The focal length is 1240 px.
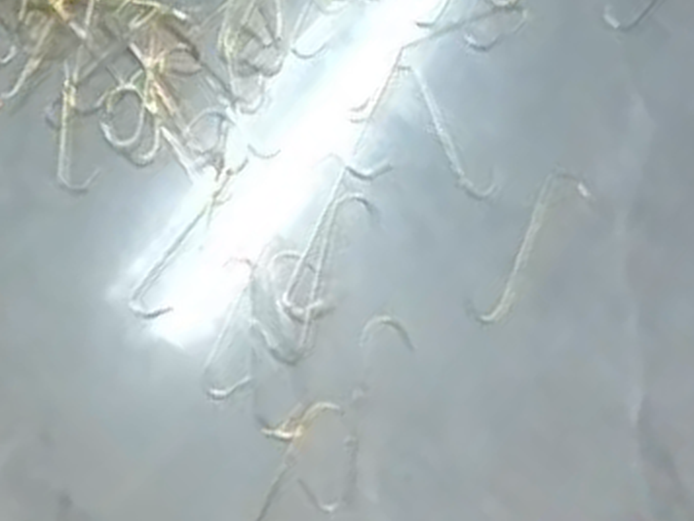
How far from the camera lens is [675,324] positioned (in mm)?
383

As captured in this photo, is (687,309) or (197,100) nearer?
(687,309)

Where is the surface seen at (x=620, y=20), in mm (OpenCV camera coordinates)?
(101, -88, 448)

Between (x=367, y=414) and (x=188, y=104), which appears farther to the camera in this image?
(x=188, y=104)

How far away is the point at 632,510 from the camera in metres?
0.355

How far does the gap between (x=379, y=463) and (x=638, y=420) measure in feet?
0.255

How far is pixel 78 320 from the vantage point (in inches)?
15.50

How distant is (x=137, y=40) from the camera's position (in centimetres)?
45.3

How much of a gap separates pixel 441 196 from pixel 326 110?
53 mm

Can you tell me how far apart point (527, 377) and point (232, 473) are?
93 millimetres

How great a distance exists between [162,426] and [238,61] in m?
0.142

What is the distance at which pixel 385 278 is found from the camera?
396 mm

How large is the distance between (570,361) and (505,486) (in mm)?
46

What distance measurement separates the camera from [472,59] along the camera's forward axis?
44.3cm

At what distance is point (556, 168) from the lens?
41.4cm

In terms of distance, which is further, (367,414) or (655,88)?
(655,88)

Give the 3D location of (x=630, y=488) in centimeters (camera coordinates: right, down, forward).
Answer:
(8.1, 6.5, 35.9)

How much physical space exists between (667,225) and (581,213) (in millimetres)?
28

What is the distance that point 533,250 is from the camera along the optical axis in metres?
0.400

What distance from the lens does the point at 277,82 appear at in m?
0.439

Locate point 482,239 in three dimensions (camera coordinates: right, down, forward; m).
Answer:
(0.044, -0.007, 0.403)
